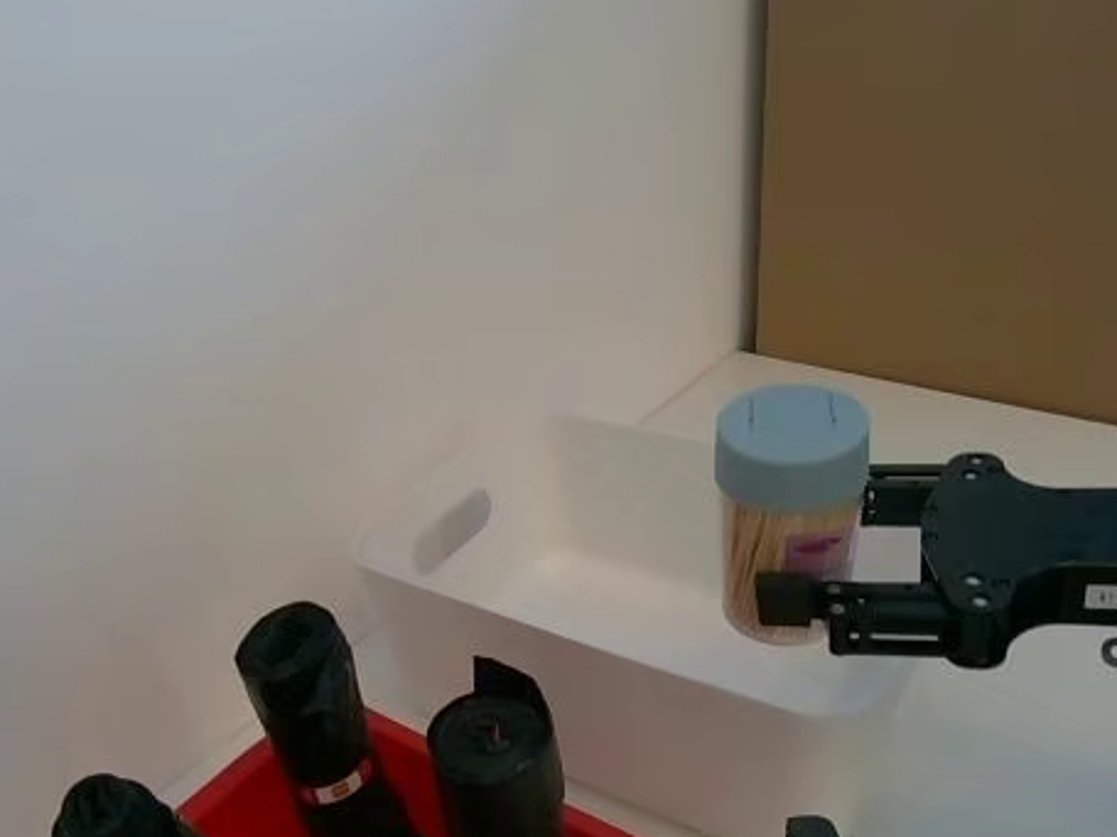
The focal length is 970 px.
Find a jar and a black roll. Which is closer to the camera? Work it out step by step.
Jar: at (786, 438), depth ≈ 30.6 cm
Black roll: at (492, 737), depth ≈ 34.1 cm
Compare the depths: 30.6 < 34.1
Closer: jar
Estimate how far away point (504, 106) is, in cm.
62.2
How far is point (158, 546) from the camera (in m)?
0.510
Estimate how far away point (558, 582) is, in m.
0.677
